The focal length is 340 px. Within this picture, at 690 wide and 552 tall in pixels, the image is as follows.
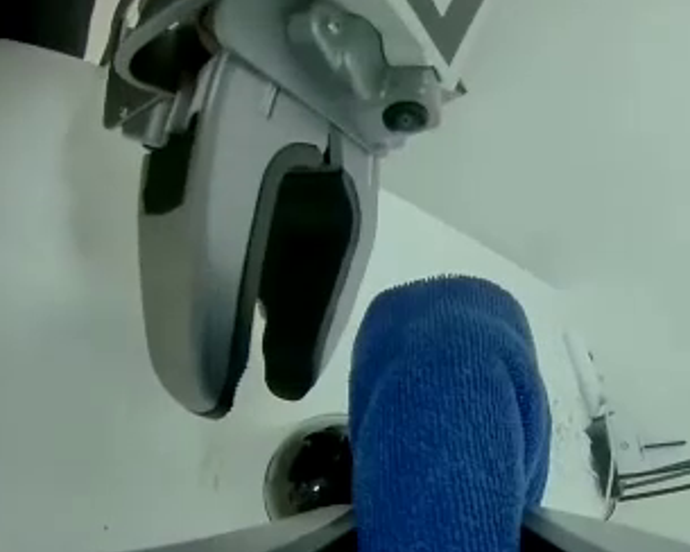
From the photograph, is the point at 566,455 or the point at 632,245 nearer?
the point at 566,455

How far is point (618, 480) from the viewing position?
461 mm

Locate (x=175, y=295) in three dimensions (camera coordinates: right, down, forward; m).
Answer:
(-0.044, 0.004, 0.090)

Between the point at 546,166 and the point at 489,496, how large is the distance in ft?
3.835

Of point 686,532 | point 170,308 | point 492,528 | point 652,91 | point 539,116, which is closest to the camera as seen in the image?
point 492,528

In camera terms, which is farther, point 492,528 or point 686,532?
point 686,532

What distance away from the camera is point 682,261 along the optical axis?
61.4cm

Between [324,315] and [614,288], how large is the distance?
955 millimetres

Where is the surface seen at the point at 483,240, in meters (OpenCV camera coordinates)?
(0.466, -0.133, 1.121)

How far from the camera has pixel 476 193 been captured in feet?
3.866

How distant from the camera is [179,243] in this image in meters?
0.087

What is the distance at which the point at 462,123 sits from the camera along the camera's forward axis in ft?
4.205

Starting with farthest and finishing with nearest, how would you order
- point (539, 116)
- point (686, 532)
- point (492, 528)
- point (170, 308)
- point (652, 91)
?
point (539, 116) > point (652, 91) > point (686, 532) > point (170, 308) > point (492, 528)

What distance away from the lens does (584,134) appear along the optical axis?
88.7 cm

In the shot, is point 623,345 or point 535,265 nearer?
point 623,345

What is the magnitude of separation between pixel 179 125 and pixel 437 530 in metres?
0.120

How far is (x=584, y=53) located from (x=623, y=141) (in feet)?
1.310

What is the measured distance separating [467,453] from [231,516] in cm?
17.7

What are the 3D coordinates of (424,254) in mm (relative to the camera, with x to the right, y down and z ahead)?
(105, -31, 457)

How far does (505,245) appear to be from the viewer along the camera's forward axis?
41.31 inches

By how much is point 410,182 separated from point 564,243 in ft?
2.391

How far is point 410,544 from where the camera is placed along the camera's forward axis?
6.7 centimetres

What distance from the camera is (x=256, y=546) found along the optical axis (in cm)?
7.2
